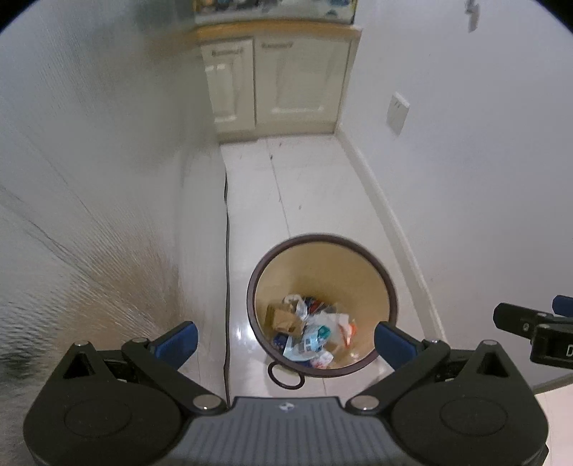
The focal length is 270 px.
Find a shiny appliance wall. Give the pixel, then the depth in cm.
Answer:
[90,215], 14.4 cm

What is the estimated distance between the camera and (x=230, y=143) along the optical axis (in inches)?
40.85

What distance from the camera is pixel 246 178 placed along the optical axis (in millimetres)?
933

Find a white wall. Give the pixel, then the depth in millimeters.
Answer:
(484, 179), 407 millimeters

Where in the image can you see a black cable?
(226, 287)

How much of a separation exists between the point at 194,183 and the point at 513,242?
613 millimetres

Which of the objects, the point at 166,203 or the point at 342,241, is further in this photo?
the point at 342,241

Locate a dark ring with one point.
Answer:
(285, 375)

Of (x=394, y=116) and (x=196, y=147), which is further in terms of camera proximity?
(x=394, y=116)

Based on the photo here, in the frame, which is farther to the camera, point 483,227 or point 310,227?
point 310,227

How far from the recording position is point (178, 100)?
1.218 feet

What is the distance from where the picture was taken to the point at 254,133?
3.350 ft

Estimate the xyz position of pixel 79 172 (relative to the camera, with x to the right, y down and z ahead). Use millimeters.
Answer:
(-136, -58, 129)

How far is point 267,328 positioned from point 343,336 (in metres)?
0.169

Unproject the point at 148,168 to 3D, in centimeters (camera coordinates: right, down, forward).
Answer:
(-15.3, -10.3, 25.7)

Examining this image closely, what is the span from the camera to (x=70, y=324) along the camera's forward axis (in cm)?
11.1

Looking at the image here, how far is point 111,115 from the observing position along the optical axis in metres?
0.165

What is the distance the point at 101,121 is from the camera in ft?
0.493

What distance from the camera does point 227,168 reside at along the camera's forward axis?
37.67 inches

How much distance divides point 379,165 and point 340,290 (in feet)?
1.554

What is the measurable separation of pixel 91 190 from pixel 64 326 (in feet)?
0.312
